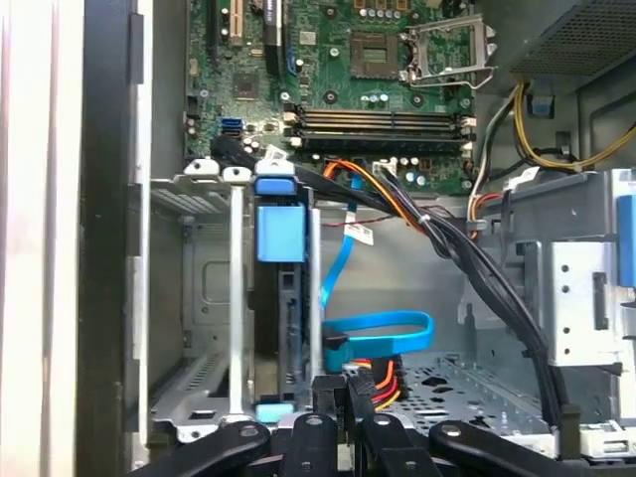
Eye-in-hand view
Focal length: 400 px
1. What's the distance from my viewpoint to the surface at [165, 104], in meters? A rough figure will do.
0.26 meters
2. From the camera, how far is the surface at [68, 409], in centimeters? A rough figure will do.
32 centimeters
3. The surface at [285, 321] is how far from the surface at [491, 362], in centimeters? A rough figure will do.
21 centimeters
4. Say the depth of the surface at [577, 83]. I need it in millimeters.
339 millimeters
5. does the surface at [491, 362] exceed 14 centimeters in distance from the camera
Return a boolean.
True
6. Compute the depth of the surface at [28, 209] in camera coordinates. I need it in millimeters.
327 millimeters
